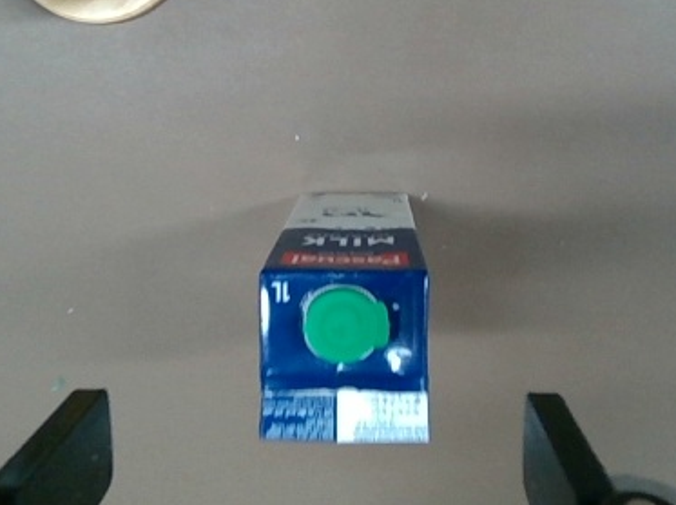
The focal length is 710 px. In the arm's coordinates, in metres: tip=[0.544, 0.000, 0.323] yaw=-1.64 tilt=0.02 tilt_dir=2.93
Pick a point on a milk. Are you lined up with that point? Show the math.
Milk: at (345, 339)
Going straight down, the gripper lands at: (338, 279)
Gap right in the picture ≈ 0.003 m
Gap up in the picture ≈ -0.022 m
Picture right, in the arm's axes = (cos(yaw), sin(yaw)) = (cos(-1.64), sin(-1.64)) = (-0.069, -0.998)
Picture up, in the arm's axes = (-sin(yaw), cos(yaw)) = (0.998, -0.069)
Move = gap right × picture right + gap up × picture up = 0.003 × (-0.069, -0.998) + (-0.022) × (0.998, -0.069) = (-0.022, -0.001) m
New position = tip + move = (0.544, 0.000) + (-0.022, -0.001) = (0.522, -0.001) m
Length of the move = √((-0.022)² + (-0.001)²) = 0.022 m
Lined up (within 0.02 m)? 0.022 ≥ 0.02, so no
